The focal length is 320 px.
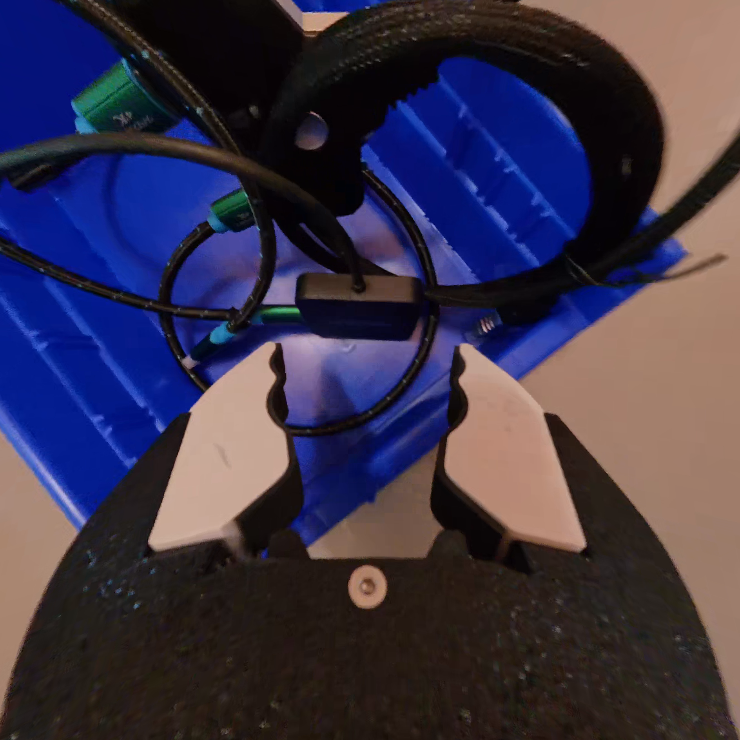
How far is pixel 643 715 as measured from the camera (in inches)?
1.49

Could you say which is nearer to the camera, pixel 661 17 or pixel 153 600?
pixel 153 600

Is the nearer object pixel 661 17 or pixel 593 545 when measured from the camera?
pixel 593 545

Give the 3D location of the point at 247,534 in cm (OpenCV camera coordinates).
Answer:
(-2.5, 3.3, 6.4)

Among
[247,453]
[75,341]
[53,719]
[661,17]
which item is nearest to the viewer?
[53,719]

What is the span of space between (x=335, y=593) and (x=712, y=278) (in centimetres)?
27.7

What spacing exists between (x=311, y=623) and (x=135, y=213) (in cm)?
26.2

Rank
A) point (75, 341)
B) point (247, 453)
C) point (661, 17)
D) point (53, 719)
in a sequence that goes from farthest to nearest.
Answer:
point (661, 17)
point (75, 341)
point (247, 453)
point (53, 719)

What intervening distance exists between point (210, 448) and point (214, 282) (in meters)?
0.165

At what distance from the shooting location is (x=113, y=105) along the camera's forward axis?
100 mm

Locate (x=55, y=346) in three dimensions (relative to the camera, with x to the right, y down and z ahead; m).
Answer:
(-0.141, -0.011, 0.141)

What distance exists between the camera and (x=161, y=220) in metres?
0.210

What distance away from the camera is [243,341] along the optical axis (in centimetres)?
20.8

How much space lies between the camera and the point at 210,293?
209 millimetres

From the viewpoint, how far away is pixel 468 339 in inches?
7.68

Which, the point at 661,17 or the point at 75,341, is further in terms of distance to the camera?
the point at 661,17

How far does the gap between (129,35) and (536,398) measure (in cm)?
23.0

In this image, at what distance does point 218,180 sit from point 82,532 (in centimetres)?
22.0

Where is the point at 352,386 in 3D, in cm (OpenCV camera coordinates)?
(-1.2, 1.0, 20.6)

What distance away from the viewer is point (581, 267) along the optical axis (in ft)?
0.366

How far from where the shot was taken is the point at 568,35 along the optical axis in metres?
0.056

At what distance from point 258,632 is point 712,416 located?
0.896 ft

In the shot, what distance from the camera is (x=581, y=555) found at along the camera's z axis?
0.057m
